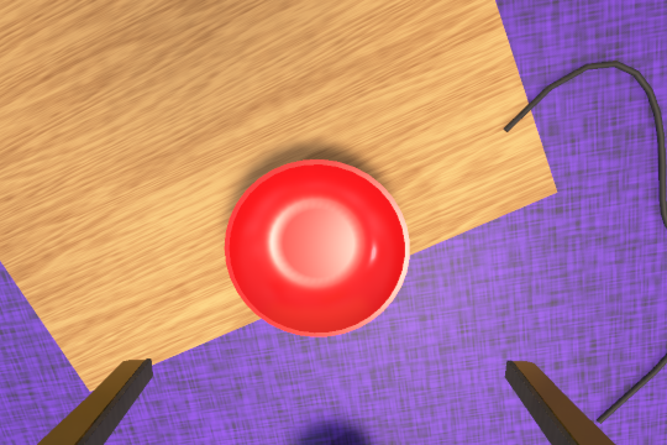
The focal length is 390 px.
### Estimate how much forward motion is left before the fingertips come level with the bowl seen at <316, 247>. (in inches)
It's 6.1 inches.

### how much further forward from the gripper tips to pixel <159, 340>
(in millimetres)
About 158 millimetres, forward only.

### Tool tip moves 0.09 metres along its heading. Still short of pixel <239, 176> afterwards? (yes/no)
Yes

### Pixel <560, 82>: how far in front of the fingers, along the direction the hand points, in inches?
6.1 inches or so.

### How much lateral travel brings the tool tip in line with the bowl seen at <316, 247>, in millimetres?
It's 10 millimetres left.

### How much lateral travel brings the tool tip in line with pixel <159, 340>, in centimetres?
Something like 12.6 centimetres left.

